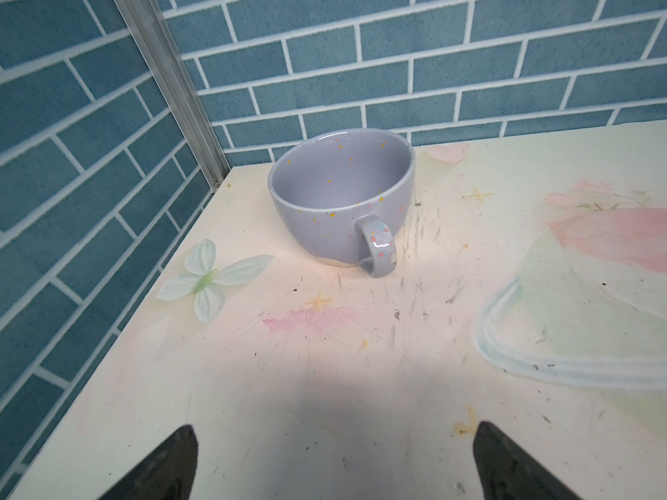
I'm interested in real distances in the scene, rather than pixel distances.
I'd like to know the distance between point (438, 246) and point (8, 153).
Estimated: 14.7 inches.
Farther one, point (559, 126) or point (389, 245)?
My answer is point (559, 126).
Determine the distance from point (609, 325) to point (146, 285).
~18.2 inches
